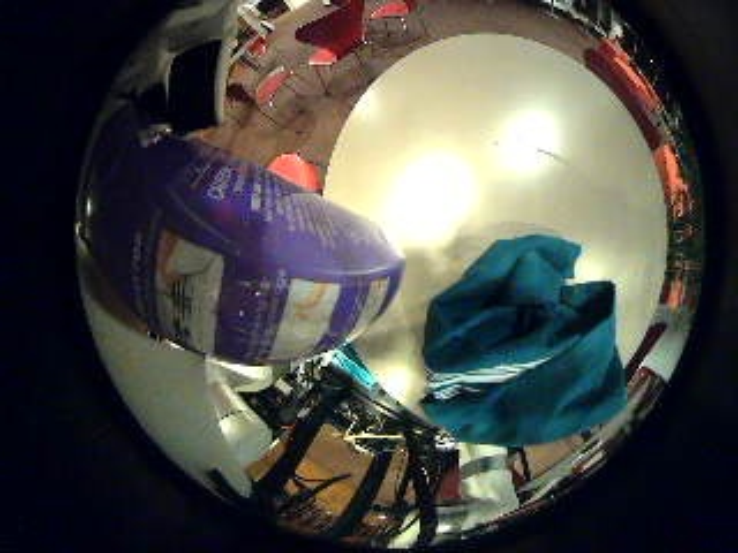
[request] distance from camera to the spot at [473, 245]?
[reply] 22.2 centimeters
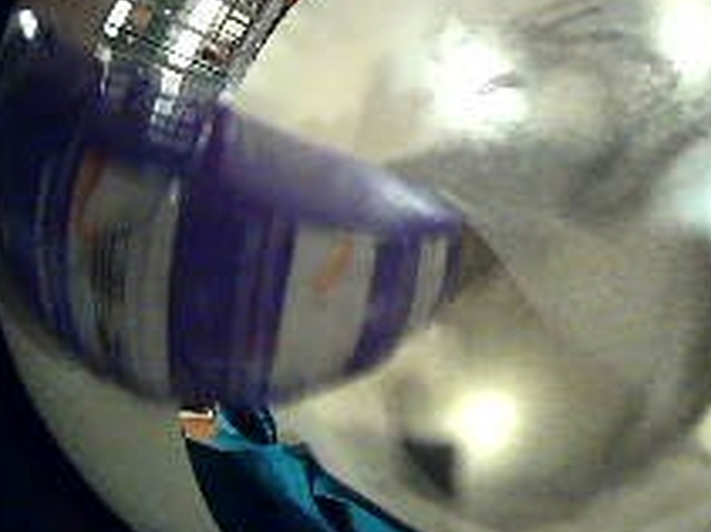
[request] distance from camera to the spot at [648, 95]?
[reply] 2.8 centimeters
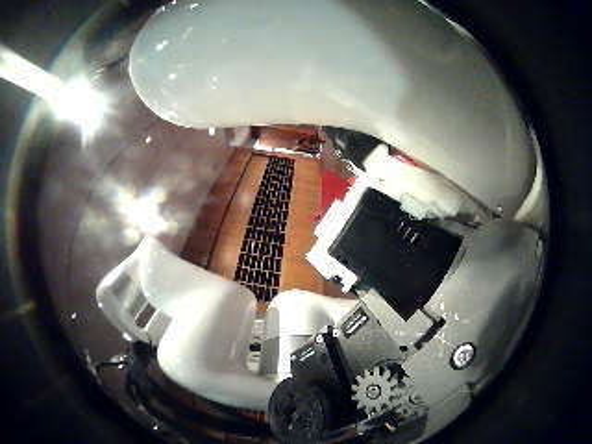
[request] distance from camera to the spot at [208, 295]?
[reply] 13.4 centimeters
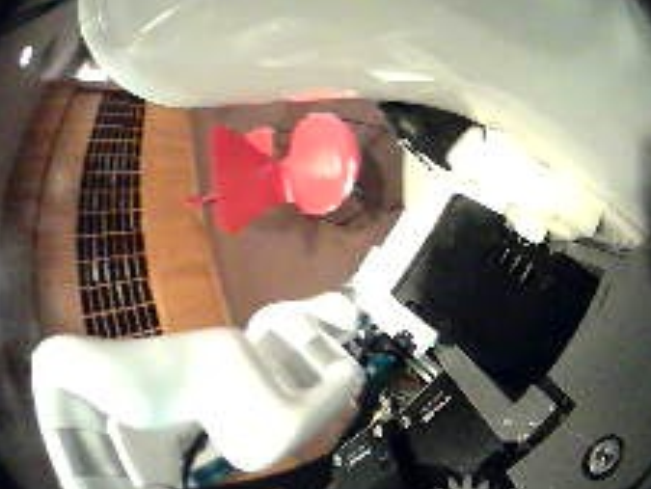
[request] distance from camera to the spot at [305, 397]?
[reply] 18.2 centimeters
